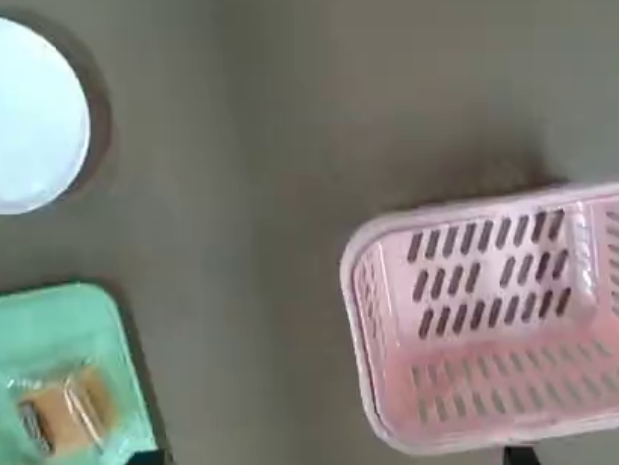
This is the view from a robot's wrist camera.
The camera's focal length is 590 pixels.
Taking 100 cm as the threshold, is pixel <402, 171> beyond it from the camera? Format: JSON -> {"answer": false}
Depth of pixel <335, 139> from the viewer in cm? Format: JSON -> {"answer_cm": 58}
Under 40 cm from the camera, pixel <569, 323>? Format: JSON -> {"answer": false}
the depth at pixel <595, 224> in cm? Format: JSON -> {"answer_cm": 56}
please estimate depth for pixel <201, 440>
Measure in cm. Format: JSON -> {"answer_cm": 66}
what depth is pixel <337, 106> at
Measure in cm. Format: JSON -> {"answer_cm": 57}
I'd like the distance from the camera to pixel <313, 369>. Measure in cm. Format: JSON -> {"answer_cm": 63}
